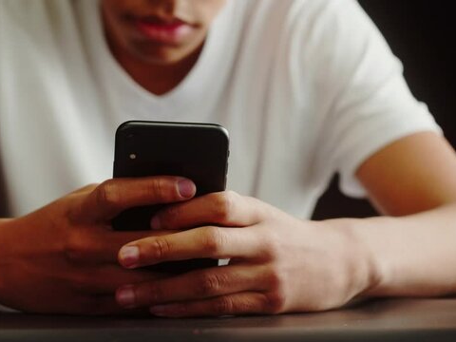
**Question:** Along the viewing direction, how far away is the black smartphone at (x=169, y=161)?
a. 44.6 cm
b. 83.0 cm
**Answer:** b.

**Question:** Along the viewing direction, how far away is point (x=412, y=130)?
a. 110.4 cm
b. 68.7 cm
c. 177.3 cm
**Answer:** a.

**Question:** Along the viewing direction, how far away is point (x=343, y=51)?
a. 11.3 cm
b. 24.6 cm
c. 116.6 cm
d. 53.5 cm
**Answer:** c.

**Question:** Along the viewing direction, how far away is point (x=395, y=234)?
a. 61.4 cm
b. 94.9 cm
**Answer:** b.

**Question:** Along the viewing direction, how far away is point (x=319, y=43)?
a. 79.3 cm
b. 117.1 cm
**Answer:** b.

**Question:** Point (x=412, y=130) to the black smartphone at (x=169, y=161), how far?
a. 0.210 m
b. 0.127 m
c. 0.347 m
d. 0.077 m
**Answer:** c.

